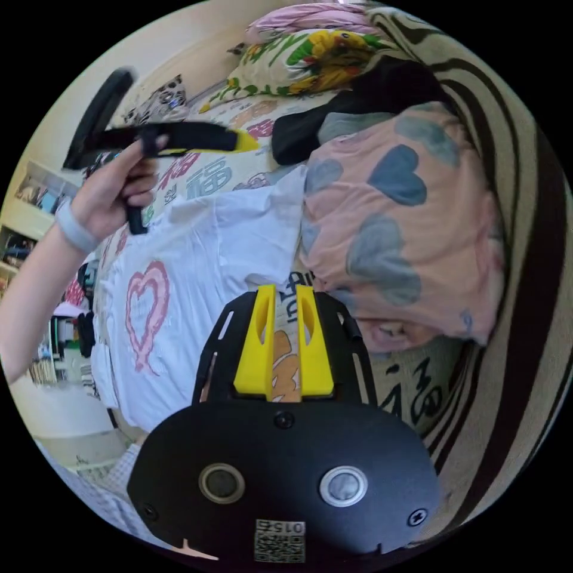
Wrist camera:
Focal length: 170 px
The spot at pixel <308, 260> or the spot at pixel <168, 213>, which one's closer? Answer in JSON.
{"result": "spot at pixel <308, 260>"}
Does the spot at pixel <414, 388> lie farther from the camera than the spot at pixel <163, 180>? Answer in JSON.
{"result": false}
I want the one farther from the camera, the spot at pixel <324, 365> or the spot at pixel <266, 238>. Answer in JSON.
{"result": "spot at pixel <266, 238>"}
I want to know how far the spot at pixel <144, 355> is from the camera. In cm, please. Answer in JSON.
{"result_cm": 31.4}
